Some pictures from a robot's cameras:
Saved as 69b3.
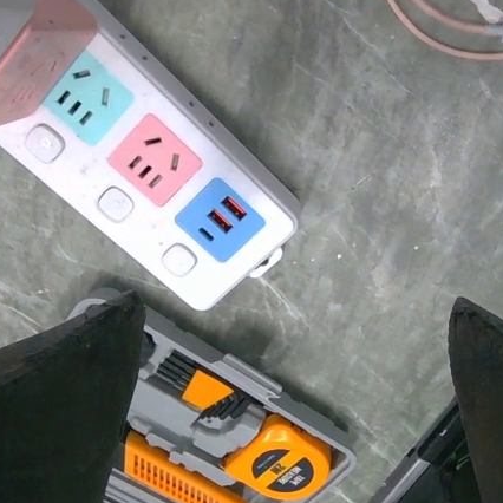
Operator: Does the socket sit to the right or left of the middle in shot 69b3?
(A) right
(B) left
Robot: B
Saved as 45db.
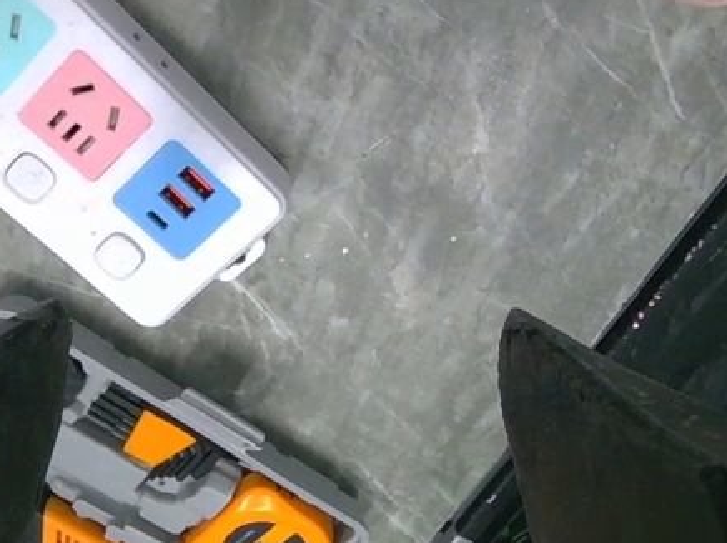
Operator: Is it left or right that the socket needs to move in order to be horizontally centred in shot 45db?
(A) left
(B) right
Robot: B
